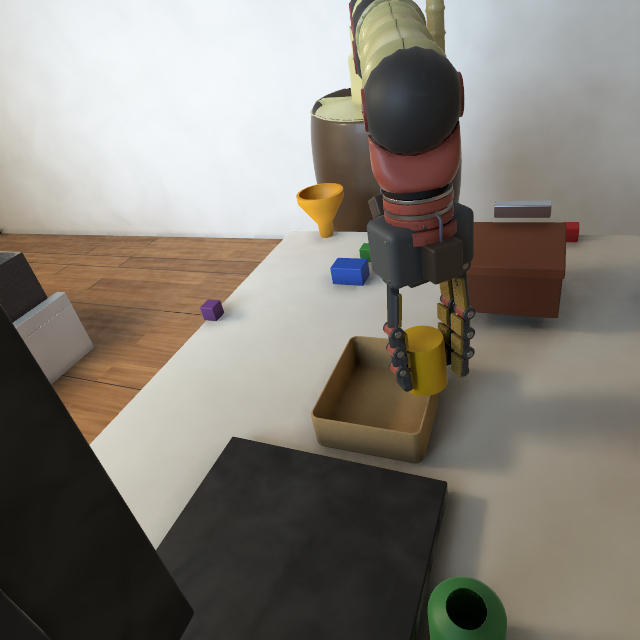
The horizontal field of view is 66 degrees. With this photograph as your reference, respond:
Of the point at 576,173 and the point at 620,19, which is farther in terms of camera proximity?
the point at 576,173

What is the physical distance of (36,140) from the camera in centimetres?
322.0

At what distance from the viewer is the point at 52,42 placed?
108.06 inches

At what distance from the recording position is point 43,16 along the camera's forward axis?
2.671 meters

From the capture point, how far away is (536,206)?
72.9 centimetres

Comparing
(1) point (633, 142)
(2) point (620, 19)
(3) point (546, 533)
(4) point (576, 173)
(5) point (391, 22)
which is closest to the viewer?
(3) point (546, 533)

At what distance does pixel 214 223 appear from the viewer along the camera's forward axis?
305.9 centimetres

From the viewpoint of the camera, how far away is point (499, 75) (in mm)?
2031

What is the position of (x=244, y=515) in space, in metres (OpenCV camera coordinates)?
(-0.078, 0.201, 0.510)

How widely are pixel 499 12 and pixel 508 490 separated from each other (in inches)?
79.43

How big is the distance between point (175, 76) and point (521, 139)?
69.06 inches

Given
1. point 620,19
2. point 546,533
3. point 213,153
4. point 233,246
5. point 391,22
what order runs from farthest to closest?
point 233,246
point 213,153
point 620,19
point 391,22
point 546,533

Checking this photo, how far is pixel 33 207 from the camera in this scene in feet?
11.872

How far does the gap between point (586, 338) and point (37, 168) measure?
3.686 m

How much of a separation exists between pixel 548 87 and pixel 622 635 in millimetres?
2106

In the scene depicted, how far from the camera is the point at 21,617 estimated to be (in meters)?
0.127

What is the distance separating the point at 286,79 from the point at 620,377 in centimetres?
221.2

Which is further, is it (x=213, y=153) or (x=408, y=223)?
(x=213, y=153)

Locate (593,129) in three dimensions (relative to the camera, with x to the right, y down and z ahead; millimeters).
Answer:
(1114, -776, 2016)

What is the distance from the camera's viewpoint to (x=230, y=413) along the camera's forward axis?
67.2 centimetres

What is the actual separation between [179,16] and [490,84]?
150.8 centimetres

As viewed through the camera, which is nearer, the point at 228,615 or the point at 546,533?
the point at 228,615

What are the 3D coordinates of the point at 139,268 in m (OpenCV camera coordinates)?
(-1.070, -0.305, 2.935)
